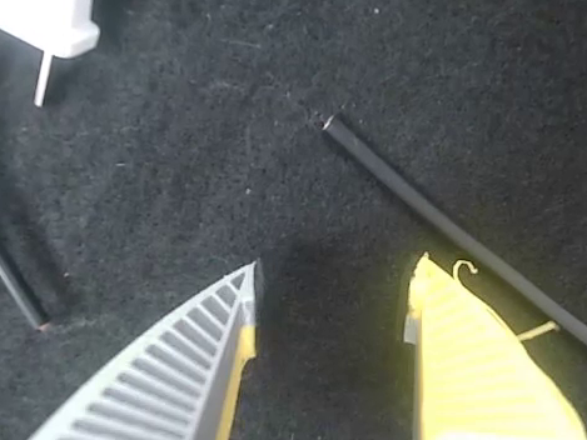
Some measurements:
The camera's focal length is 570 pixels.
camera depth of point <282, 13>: 123 millimetres
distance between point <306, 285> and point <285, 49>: 55 millimetres
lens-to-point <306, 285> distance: 136 millimetres
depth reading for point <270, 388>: 141 millimetres
